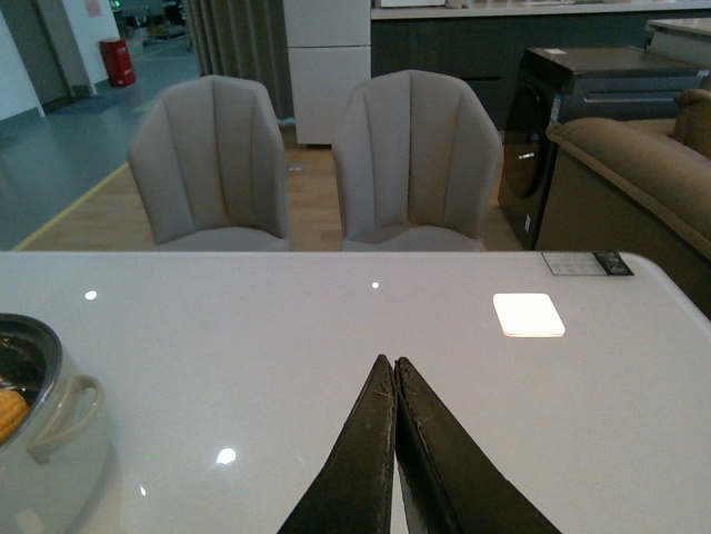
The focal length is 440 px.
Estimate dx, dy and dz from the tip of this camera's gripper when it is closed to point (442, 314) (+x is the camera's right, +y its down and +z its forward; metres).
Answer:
(0.125, 0.041, 0.574)

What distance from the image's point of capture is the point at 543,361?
588 mm

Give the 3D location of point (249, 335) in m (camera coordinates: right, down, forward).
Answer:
(-0.153, 0.091, 0.639)

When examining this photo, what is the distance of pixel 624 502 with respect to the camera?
1.397 feet

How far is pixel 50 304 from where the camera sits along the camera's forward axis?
2.319 feet

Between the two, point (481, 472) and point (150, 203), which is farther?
point (150, 203)

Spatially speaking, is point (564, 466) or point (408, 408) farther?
point (564, 466)

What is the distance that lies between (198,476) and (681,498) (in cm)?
47.9

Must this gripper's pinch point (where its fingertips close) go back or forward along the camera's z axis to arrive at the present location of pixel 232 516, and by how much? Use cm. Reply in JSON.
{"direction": "forward", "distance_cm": 31.1}

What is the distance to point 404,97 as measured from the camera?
45.78 inches

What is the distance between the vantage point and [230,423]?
0.505 m

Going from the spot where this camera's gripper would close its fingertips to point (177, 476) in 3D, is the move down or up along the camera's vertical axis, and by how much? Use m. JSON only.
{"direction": "down", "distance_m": 0.186}

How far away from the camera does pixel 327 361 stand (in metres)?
0.593

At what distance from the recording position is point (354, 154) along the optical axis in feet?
3.887

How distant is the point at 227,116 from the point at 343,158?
0.342 metres

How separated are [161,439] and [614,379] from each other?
552 mm

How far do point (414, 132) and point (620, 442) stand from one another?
3.024 ft

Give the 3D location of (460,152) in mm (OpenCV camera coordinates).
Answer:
(279, -317, 1174)

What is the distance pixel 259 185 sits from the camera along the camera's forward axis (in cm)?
128.4

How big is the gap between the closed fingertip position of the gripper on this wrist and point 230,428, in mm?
453

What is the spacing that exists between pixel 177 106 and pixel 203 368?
34.40 inches

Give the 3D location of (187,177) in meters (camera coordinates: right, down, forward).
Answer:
(-0.484, -0.273, 1.269)

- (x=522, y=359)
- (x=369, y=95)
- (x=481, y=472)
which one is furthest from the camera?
(x=369, y=95)

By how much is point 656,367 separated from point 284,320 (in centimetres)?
51.3

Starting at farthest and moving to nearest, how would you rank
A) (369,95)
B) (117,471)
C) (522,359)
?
(369,95), (522,359), (117,471)

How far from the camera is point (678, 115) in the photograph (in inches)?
60.20

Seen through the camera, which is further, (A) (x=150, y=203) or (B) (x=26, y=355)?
(A) (x=150, y=203)
